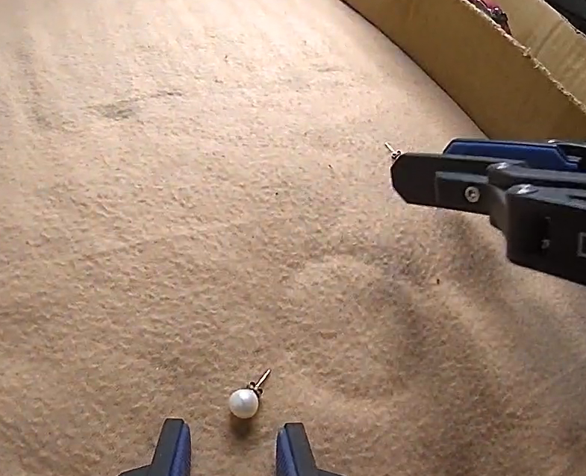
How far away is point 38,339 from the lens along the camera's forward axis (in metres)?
0.12

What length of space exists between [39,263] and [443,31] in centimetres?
24.6

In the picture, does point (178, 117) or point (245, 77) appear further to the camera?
point (245, 77)

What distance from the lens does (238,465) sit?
117mm

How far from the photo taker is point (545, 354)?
17.4cm

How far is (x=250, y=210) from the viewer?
0.17 m

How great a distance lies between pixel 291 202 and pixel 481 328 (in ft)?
0.29

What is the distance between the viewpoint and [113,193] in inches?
6.23

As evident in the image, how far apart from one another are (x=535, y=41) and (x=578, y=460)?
0.34 meters

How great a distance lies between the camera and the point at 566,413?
160 millimetres

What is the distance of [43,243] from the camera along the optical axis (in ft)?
0.46

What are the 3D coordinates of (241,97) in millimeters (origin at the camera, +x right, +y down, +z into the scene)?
(-23, -67, 211)

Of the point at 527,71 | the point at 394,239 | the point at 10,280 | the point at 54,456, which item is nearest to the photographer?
the point at 54,456

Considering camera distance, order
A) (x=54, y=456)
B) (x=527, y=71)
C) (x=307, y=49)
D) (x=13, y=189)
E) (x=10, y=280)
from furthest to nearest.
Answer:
(x=307, y=49), (x=527, y=71), (x=13, y=189), (x=10, y=280), (x=54, y=456)

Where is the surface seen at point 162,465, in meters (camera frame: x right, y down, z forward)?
(-0.027, 0.048, 0.087)

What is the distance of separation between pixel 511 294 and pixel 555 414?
55 mm

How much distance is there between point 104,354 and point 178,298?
29mm

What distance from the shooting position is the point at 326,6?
0.30 metres

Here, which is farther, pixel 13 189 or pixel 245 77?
pixel 245 77

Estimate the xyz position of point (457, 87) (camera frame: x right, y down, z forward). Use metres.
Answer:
(0.102, -0.094, 0.260)

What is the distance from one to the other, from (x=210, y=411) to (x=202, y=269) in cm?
4.8

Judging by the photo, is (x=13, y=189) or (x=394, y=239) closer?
(x=13, y=189)

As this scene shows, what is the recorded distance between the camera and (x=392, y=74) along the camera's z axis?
0.26 m
